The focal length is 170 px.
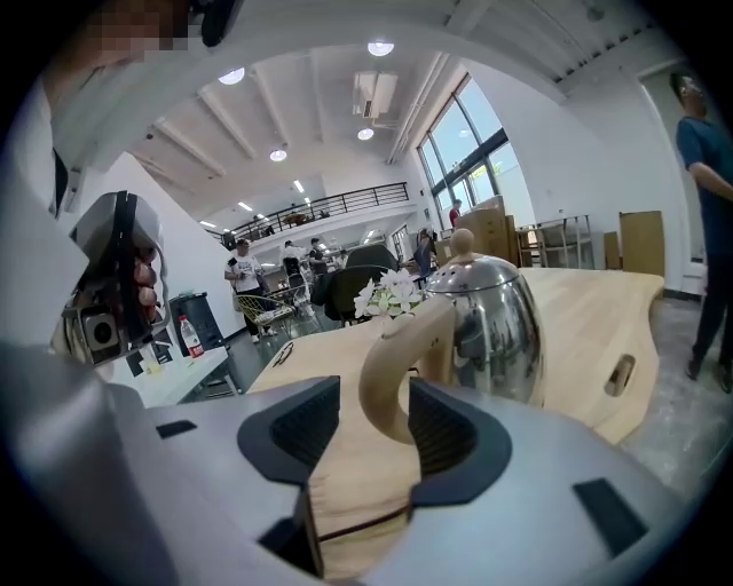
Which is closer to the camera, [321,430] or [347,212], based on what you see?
[321,430]

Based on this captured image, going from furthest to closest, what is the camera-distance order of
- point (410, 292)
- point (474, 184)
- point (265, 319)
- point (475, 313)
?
1. point (474, 184)
2. point (265, 319)
3. point (410, 292)
4. point (475, 313)

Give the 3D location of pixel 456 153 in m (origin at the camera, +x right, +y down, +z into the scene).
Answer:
(2.295, -3.728, 3.540)

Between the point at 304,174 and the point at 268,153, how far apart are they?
55.79 inches

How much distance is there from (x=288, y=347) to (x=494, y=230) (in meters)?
2.712

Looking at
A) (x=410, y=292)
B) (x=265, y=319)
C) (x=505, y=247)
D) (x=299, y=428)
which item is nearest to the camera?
(x=299, y=428)

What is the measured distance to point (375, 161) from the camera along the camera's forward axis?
17.906 feet

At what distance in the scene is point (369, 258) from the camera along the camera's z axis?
1.289 meters

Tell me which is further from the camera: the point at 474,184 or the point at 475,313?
the point at 474,184

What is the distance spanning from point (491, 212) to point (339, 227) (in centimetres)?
514.5

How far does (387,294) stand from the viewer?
371 mm

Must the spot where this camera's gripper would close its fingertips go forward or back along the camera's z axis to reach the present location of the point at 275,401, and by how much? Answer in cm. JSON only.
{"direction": "back", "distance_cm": 4.3}

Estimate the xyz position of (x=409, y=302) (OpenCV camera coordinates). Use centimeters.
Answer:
(8.4, 1.7, 35.9)

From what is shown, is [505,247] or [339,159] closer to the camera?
[505,247]

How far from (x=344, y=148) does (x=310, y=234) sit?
131.33 inches

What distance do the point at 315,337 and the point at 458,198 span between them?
5299 millimetres

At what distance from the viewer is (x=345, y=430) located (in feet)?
0.730

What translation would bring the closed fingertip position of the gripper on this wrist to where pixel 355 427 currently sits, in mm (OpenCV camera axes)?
(-14, 150, 119)

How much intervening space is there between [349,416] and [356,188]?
688.0cm

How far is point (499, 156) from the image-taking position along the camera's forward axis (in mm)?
2398

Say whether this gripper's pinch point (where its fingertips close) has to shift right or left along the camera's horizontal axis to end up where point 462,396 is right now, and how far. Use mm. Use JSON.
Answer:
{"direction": "right", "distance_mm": 51}

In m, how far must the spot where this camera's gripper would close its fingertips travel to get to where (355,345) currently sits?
0.422

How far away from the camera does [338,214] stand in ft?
19.583

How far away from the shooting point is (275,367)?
0.496 m

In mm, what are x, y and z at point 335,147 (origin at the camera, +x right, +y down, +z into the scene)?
(-1194, -5115, 4857)

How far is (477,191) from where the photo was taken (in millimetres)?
3447

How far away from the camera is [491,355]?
11.0 cm
